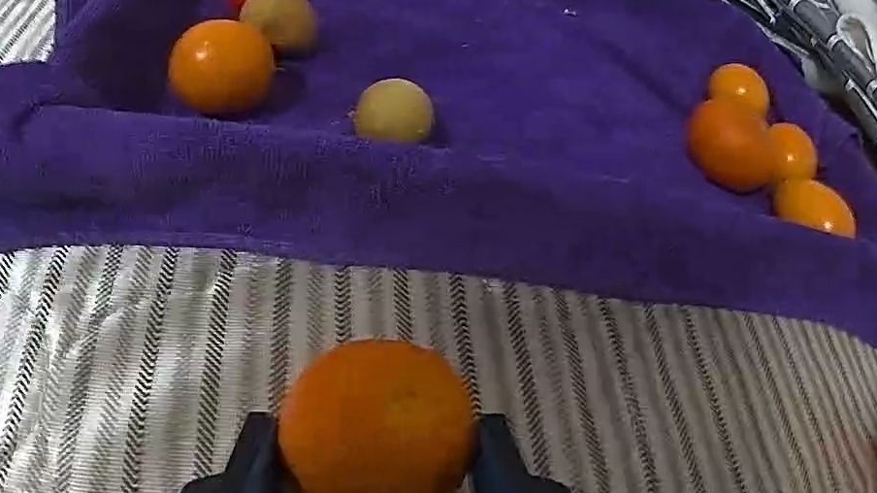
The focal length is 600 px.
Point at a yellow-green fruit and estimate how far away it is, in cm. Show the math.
Position in the image: (392, 110)
Edges: (357, 105), (432, 114)
Size in pixels = sqrt((432 - 357)**2 + (114 - 105)**2) = 76 px
Physical size ~ 2.3 cm
Depth = focal length * physical size / size in pixels = 600 * 2.3 / 76 = 18.2 cm
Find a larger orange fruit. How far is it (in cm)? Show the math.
Position in the image: (375, 425)
Edges: (278, 435), (472, 435)
Size in pixels = 472 - 278 = 194 px
Physical size ~ 3.6 cm
Depth = focal length * physical size / size in pixels = 600 * 3.6 / 194 = 11.1 cm
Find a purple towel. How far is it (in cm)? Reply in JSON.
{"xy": [565, 66], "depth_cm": 24.8}
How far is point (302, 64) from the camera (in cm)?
20.9
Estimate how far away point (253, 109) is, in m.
0.186
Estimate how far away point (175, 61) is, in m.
0.168
